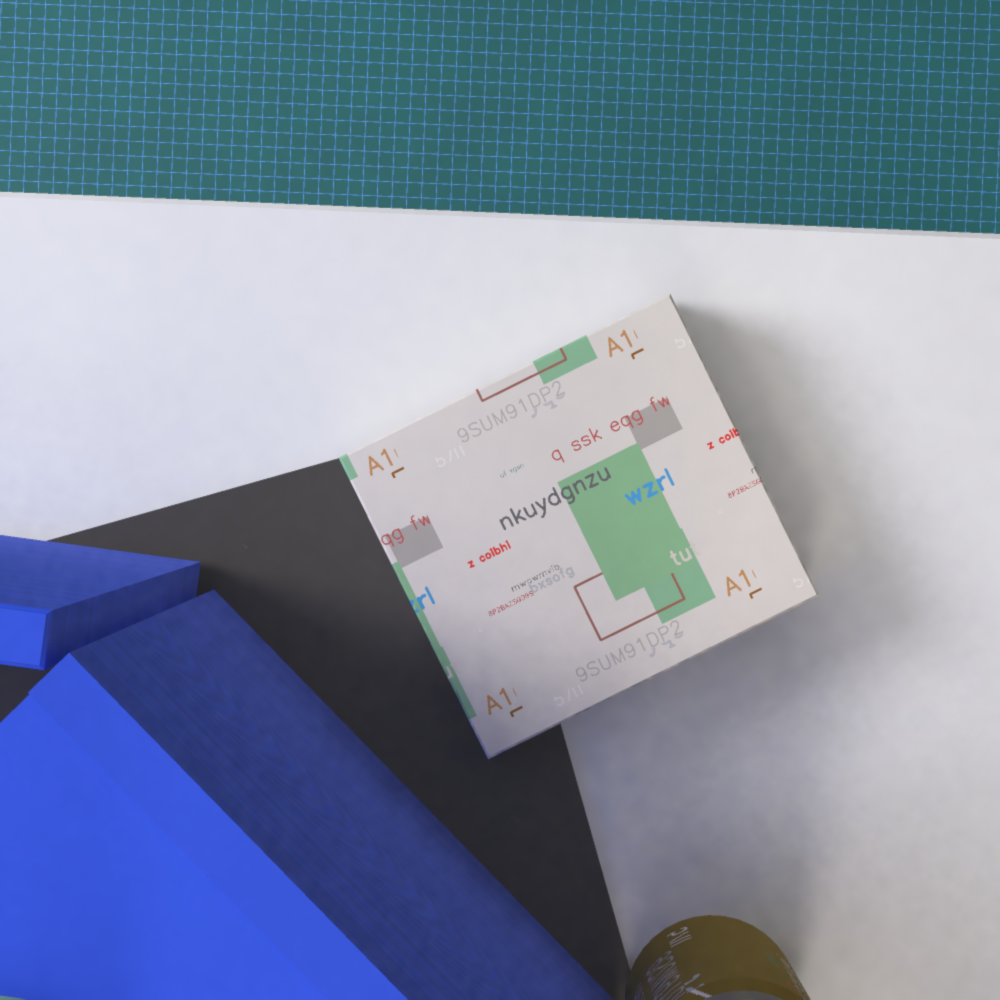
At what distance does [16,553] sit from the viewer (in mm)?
719

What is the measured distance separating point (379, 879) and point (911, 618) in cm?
26.2

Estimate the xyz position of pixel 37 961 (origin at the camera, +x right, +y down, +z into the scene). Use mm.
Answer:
(-107, 107, 537)

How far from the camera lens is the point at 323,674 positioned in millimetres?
809

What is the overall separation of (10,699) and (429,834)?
6.28 inches

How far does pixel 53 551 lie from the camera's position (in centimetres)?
75.3

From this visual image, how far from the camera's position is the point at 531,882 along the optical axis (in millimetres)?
810

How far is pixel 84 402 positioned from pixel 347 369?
0.304ft

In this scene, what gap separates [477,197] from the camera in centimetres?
164.9

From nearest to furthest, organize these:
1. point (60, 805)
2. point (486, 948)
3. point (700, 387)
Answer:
point (60, 805)
point (486, 948)
point (700, 387)

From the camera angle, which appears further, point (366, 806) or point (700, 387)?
point (700, 387)

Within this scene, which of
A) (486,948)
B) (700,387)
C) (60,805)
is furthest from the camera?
(700,387)

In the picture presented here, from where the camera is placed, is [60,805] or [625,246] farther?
[625,246]

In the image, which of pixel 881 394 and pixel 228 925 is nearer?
pixel 228 925

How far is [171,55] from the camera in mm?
1648

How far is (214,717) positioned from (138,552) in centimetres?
20.0

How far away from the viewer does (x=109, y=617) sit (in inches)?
24.50

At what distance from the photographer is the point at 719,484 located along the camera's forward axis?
778mm

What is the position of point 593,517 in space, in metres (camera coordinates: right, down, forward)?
(0.031, 0.006, 0.778)

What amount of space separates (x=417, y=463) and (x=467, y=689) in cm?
7.8

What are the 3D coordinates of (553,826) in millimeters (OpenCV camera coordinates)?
(19, 114, 810)

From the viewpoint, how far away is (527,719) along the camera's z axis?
0.779 m

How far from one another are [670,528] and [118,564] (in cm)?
18.4
